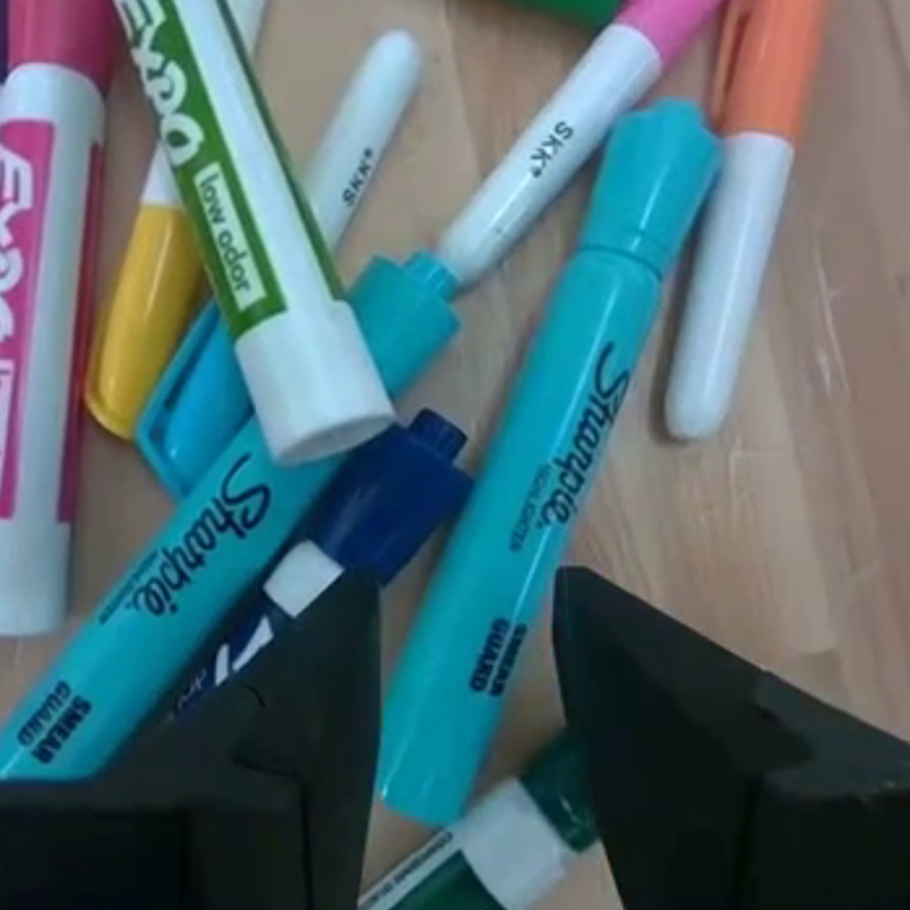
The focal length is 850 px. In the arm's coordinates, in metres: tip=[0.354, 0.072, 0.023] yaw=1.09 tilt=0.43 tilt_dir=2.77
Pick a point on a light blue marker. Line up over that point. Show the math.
Light blue marker: at (554, 473)
Going straight down, the gripper lands at: (462, 582)
Offset right in the picture ≈ 0.014 m
Offset up in the picture ≈ 0.018 m
Picture right, in the arm's axes = (cos(yaw), sin(yaw)) = (cos(1.09), sin(1.09)) = (0.462, 0.887)
Picture up, in the arm's axes = (-sin(yaw), cos(yaw)) = (-0.887, 0.462)
Move = offset right · picture right + offset up · picture up = 0.014 · (0.462, 0.887) + 0.018 · (-0.887, 0.462) = (-0.009, 0.021) m
Target = tip + move = (0.354, 0.072) + (-0.009, 0.021) = (0.345, 0.093) m
Distance to move = √((-0.009)² + 0.021²) = 0.023 m
Lined up before the move (within 0.02 m)? 0.023 ≥ 0.02, so no
